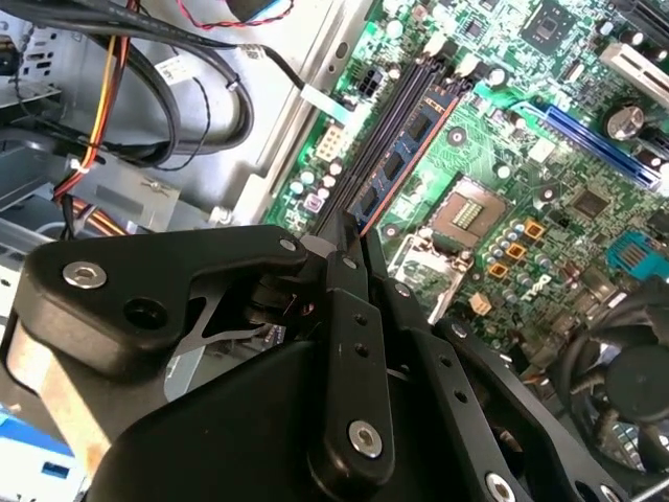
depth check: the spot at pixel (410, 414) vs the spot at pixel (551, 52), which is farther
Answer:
The farther one is the spot at pixel (551, 52).
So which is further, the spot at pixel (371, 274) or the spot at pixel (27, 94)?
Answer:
The more distant is the spot at pixel (27, 94).
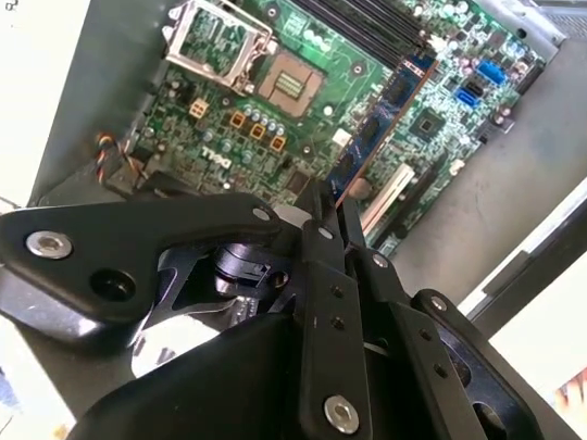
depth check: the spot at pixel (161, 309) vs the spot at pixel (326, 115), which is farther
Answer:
The farther one is the spot at pixel (326, 115).
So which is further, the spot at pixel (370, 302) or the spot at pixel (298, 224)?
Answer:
The more distant is the spot at pixel (298, 224).
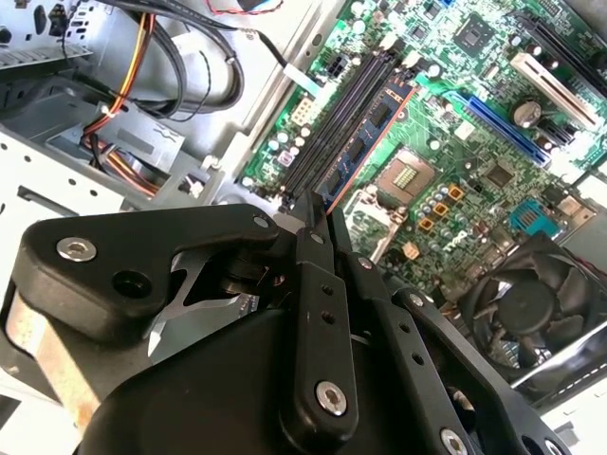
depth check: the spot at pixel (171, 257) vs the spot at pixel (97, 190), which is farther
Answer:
The farther one is the spot at pixel (97, 190).
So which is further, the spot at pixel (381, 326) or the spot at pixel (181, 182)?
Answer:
The more distant is the spot at pixel (181, 182).
